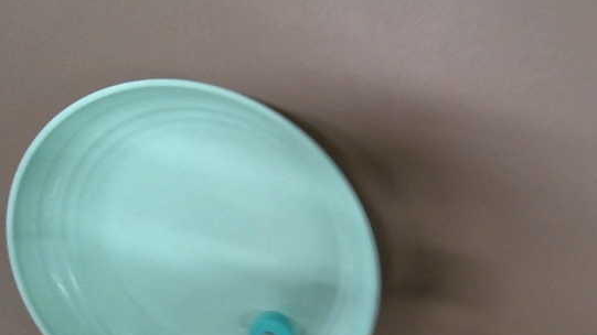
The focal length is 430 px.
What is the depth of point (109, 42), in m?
0.213
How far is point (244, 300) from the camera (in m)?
0.243
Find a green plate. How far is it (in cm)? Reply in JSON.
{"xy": [134, 148], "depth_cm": 21.9}
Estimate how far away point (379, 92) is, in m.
0.208
